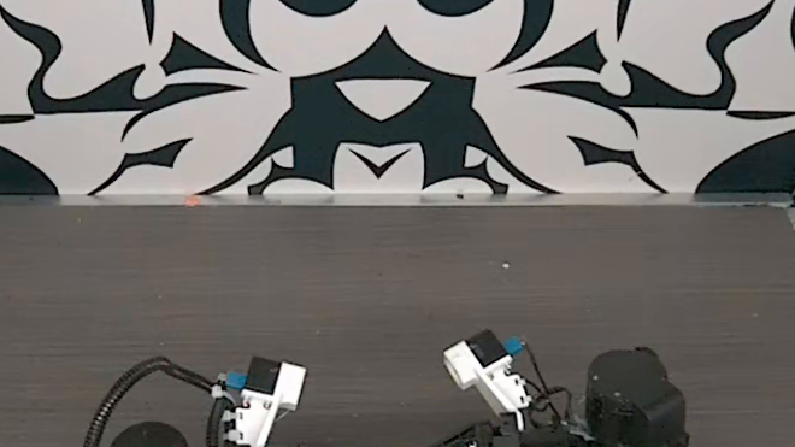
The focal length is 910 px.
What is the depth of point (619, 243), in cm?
125.7
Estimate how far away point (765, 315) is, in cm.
113.2
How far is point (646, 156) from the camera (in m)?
1.247
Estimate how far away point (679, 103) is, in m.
1.197
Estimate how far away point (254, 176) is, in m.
1.259
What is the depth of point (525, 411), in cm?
75.3
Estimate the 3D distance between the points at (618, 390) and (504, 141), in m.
0.634
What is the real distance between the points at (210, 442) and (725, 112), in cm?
86.4
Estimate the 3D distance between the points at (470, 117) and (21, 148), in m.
0.596
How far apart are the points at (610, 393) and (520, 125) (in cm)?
61.6
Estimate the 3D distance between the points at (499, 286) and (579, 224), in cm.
17.1
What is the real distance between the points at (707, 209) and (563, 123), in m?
0.251
